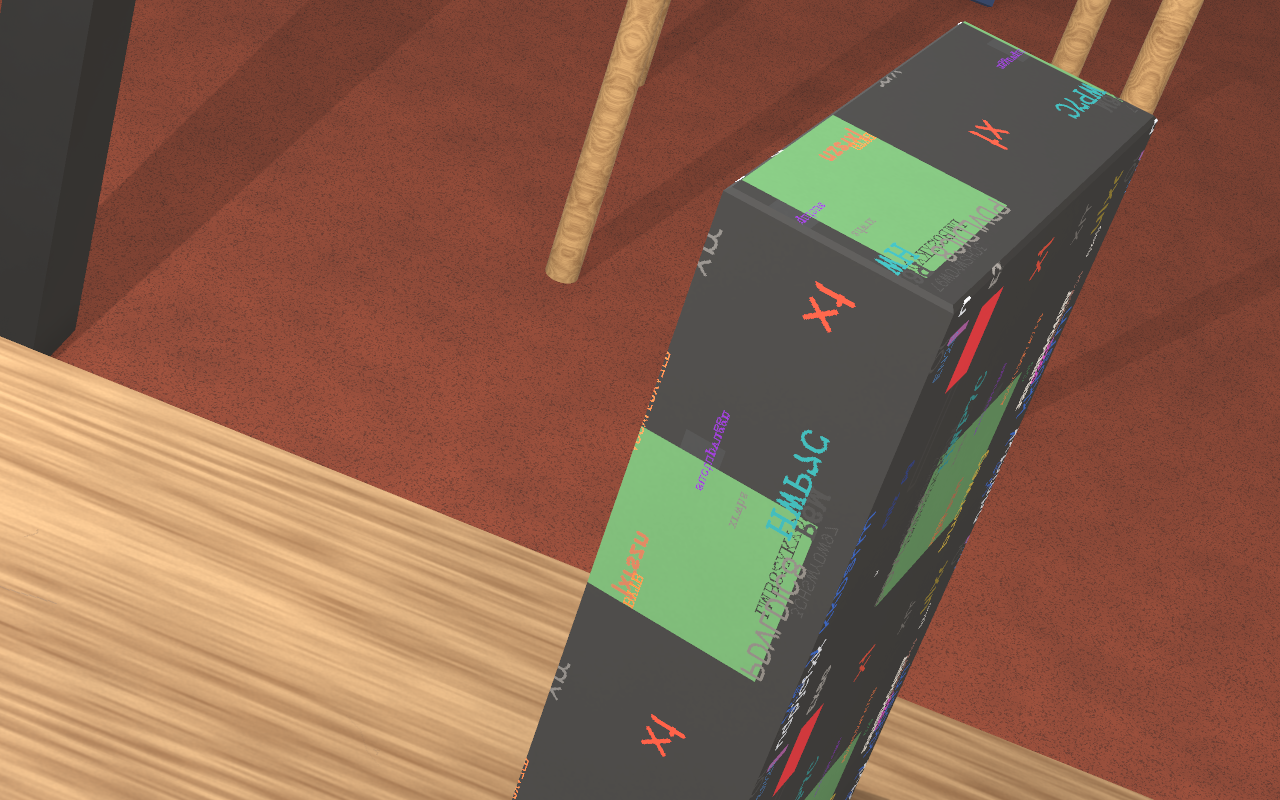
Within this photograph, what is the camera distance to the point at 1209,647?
74.12 inches

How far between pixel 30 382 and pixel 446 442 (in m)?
1.26

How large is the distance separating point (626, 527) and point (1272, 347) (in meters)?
1.99

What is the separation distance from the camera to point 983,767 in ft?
1.80

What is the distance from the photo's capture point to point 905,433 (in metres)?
0.37

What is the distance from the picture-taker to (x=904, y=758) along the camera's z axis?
545 mm

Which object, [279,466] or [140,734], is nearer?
[140,734]

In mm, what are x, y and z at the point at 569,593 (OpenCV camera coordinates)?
(-16, 43, 559)

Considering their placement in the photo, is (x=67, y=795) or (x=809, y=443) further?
(x=67, y=795)

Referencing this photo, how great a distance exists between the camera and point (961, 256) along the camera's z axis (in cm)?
36.6

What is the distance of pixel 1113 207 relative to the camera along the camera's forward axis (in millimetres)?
431

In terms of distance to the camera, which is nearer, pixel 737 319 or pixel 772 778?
pixel 737 319

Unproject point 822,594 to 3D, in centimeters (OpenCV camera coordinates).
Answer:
(2.8, 3.0, 38.3)

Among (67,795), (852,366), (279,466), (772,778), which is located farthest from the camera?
(279,466)

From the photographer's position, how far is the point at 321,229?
79.11 inches

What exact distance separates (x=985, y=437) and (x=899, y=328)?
0.266ft

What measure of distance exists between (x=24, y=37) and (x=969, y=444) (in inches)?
50.59

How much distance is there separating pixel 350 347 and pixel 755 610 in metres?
1.52

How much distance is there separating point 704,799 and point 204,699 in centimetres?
13.2

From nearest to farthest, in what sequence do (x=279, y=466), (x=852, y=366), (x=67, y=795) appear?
1. (x=852, y=366)
2. (x=67, y=795)
3. (x=279, y=466)

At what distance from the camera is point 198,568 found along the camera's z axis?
20.89 inches

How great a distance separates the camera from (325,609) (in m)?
0.53

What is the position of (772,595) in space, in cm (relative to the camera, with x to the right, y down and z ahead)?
(2.1, 3.0, 38.8)
